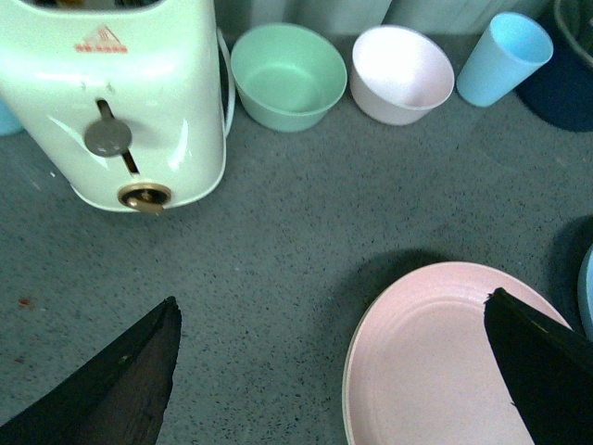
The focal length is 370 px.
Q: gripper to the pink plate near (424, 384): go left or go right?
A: Right.
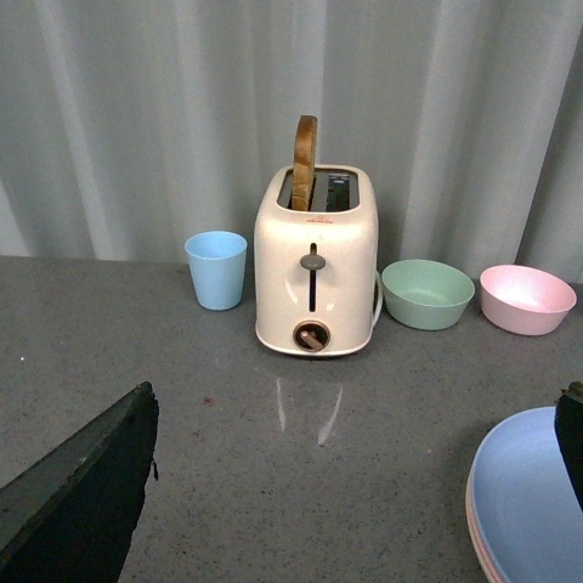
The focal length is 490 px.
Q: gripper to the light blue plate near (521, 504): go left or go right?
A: Right.
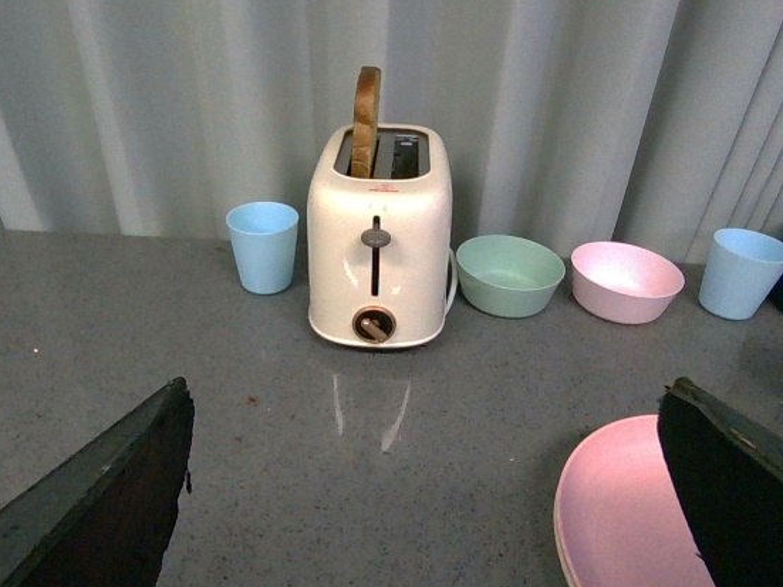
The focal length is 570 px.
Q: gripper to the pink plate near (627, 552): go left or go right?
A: Right.
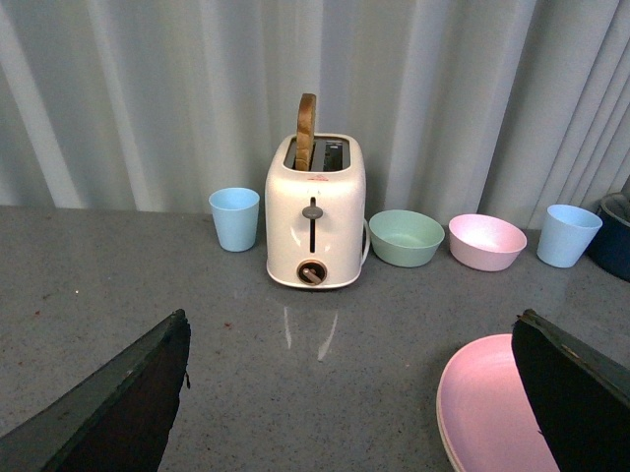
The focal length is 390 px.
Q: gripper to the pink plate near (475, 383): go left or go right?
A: Right.
